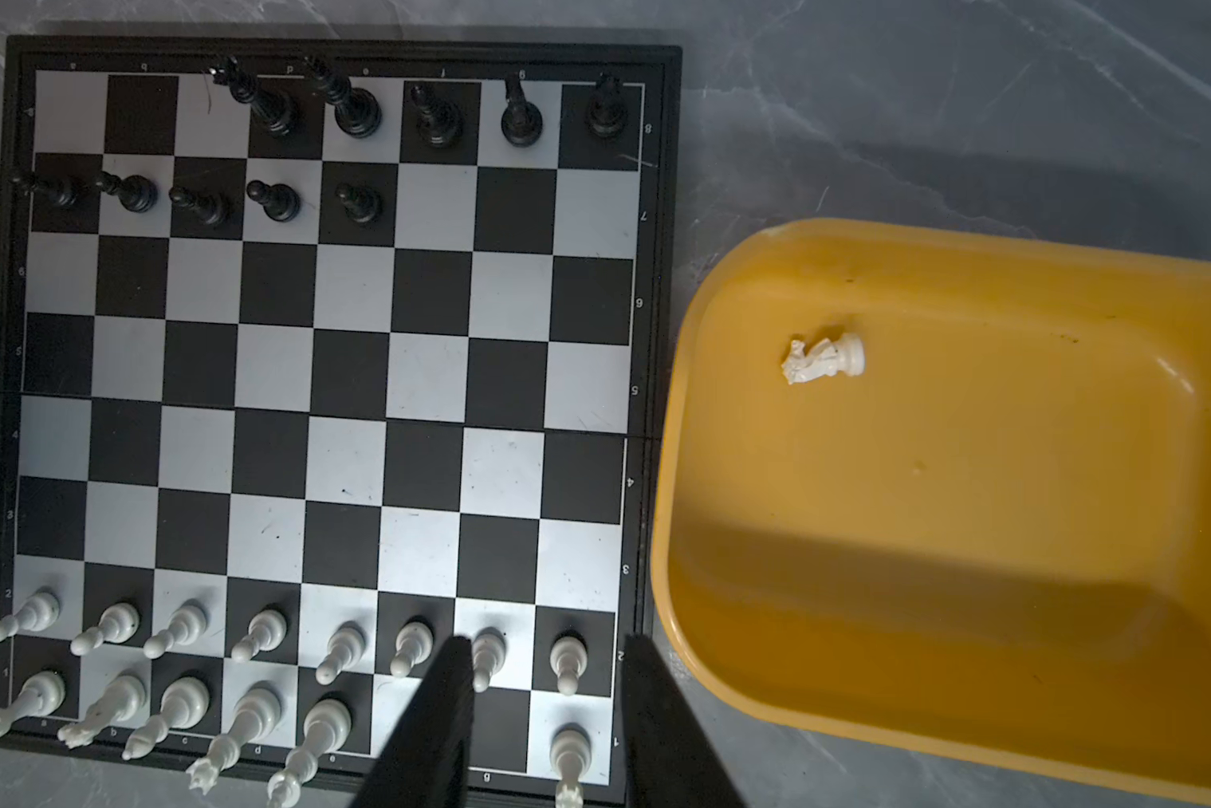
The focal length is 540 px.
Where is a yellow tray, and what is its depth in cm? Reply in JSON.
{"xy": [960, 513], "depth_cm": 23.9}
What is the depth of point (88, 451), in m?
0.252
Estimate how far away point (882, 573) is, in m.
0.241
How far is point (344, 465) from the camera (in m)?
0.242
